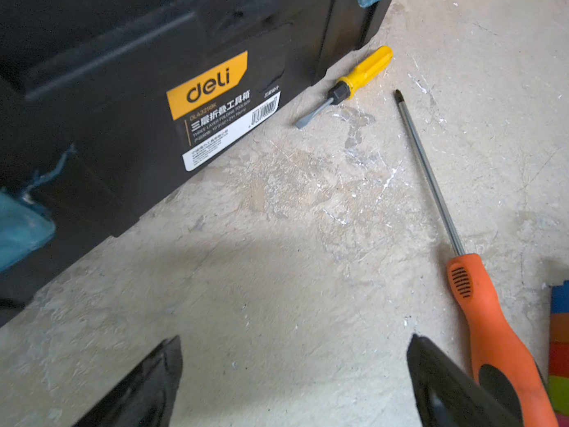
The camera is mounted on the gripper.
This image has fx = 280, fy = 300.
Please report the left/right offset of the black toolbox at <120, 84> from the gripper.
62 mm left
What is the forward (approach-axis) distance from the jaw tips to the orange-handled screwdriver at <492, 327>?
Roughly 50 mm
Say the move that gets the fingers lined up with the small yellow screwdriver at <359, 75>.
53 mm right, then 69 mm up
